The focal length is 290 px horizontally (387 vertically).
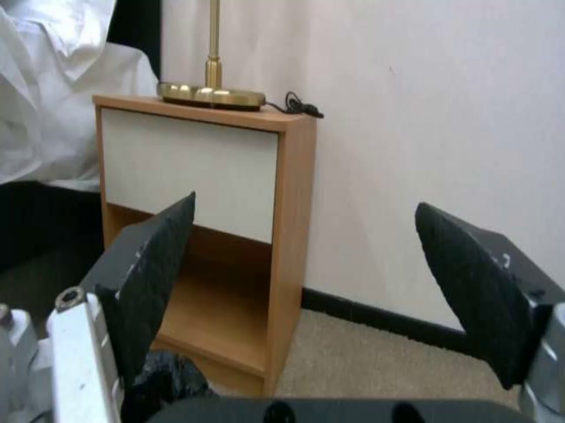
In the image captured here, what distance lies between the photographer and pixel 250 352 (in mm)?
643

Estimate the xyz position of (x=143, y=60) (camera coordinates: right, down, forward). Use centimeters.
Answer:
(-40.0, -33.2, 83.7)

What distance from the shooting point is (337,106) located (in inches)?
30.57

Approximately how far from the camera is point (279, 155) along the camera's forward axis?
49.4 cm

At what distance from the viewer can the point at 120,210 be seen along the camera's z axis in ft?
2.12

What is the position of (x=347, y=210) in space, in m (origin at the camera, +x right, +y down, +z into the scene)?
(0.191, -0.002, 0.826)

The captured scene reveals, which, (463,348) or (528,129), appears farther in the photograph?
(463,348)

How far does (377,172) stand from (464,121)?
221mm

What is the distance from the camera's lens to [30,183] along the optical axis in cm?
55.3

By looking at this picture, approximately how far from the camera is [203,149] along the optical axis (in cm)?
52.8

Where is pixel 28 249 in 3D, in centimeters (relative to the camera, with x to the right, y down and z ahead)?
(-51.5, 5.8, 58.4)

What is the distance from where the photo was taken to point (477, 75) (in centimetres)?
66.7

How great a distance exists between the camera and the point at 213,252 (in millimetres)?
957

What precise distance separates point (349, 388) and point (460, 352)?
0.37 metres

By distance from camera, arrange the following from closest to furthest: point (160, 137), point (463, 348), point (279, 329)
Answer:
point (160, 137)
point (279, 329)
point (463, 348)

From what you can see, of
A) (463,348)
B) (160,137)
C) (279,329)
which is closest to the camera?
(160,137)

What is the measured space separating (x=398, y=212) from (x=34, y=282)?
36.49 inches

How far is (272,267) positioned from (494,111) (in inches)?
23.37

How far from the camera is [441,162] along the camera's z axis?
28.69 inches

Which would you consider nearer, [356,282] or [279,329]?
[279,329]

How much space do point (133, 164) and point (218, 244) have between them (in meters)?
0.40

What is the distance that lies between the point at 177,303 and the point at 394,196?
0.62 m

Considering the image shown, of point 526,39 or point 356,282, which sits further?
point 356,282
